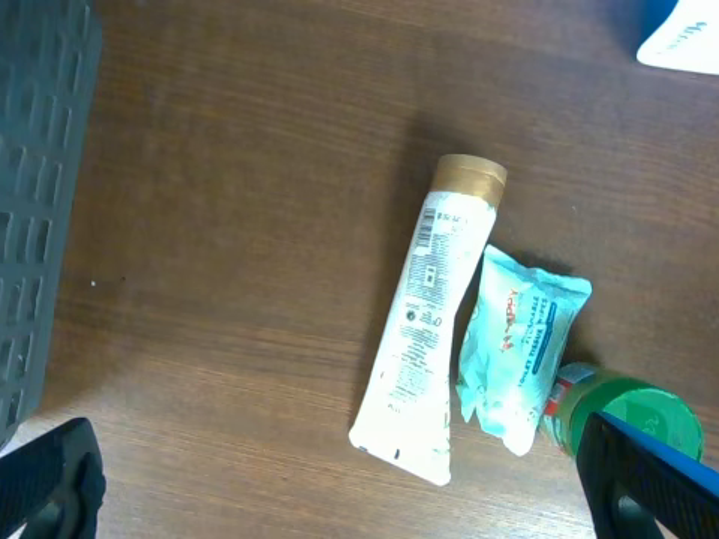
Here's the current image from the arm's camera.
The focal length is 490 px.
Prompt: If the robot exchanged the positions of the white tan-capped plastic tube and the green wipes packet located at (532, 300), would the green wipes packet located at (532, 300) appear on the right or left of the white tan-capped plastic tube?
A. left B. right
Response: A.

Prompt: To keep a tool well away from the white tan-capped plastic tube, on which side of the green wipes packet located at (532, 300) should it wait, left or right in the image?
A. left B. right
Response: B.

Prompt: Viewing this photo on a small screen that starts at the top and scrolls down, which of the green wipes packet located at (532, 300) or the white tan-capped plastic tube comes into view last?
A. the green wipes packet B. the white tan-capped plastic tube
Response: B.

